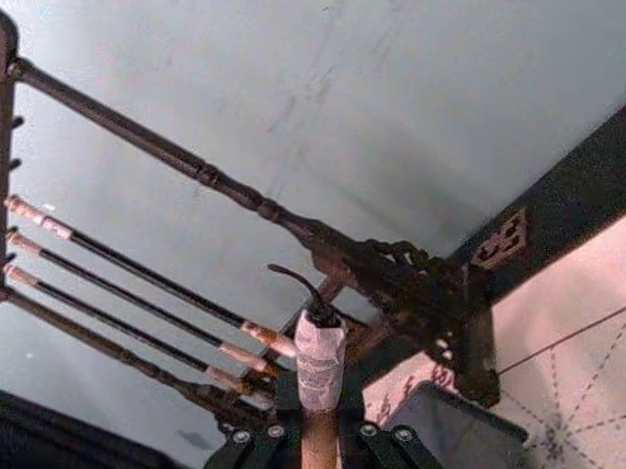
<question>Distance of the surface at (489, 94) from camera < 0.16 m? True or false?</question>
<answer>false</answer>
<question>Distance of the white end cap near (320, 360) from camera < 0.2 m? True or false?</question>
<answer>true</answer>
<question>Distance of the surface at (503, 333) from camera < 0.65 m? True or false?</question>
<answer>true</answer>
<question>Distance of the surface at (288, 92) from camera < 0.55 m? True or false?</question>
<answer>true</answer>
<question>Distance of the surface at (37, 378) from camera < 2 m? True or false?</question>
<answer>true</answer>
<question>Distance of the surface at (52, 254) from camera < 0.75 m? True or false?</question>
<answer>true</answer>
